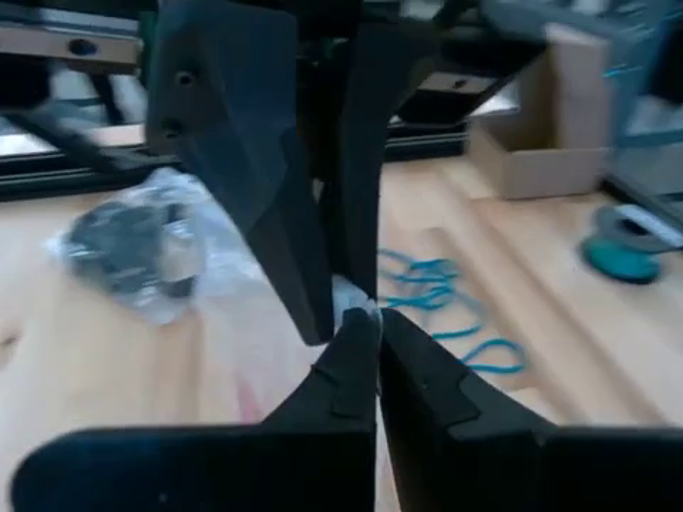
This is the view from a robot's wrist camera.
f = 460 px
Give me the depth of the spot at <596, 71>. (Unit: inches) Looks like 15.6 inches.
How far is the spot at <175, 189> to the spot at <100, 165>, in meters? Best guess: 0.103 meters.
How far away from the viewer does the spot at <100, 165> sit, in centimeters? The depth is 47.1 centimeters.
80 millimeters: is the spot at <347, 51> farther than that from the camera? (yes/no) Yes.
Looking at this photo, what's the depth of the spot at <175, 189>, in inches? That's 17.1 inches.
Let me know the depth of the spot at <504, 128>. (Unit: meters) It's about 0.514 meters away.
